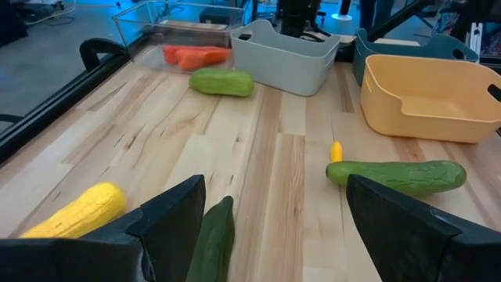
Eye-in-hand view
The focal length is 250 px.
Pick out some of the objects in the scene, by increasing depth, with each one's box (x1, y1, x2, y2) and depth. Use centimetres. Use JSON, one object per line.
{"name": "dark green cucumber", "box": [186, 196, 235, 282], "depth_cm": 22.3}
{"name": "small yellow vegetable", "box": [20, 183, 127, 238], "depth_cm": 25.8}
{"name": "dark green cucumber", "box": [326, 161, 467, 196], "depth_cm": 29.3}
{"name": "small yellow vegetable", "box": [330, 141, 342, 162], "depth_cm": 35.6}
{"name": "gray plastic basket", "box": [230, 20, 341, 96], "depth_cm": 45.0}
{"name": "green zucchini", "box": [189, 68, 254, 96], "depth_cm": 45.9}
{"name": "yellow plastic basket", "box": [361, 55, 501, 143], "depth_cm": 47.3}
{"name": "orange carrot", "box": [176, 49, 206, 70], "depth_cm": 52.5}
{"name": "gray plastic basket", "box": [353, 29, 478, 85], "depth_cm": 53.6}

